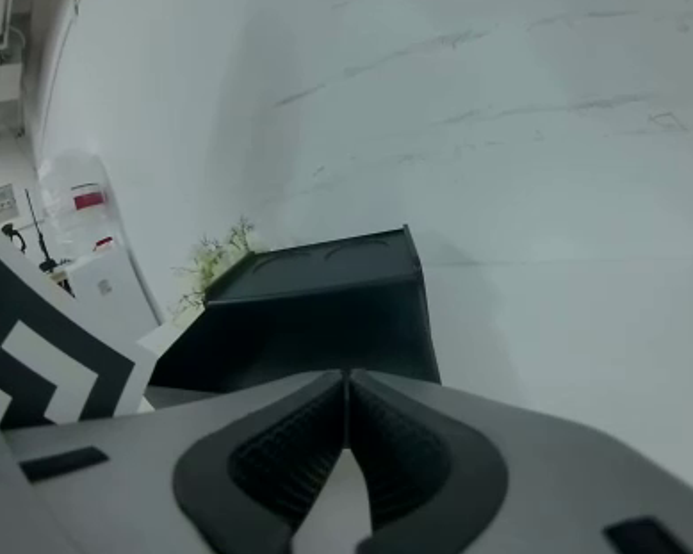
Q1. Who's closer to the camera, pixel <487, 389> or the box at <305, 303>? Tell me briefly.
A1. Closer: the box at <305, 303>

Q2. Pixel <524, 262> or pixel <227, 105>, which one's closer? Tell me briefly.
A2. Closer: pixel <524, 262>

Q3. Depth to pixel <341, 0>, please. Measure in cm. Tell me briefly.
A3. 26 centimetres.

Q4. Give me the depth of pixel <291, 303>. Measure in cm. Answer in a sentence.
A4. Pixel <291, 303> sits about 25 centimetres away.

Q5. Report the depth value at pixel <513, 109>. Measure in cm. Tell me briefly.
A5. Looks like 24 centimetres.

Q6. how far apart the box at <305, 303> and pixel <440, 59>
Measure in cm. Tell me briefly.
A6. Around 32 centimetres.

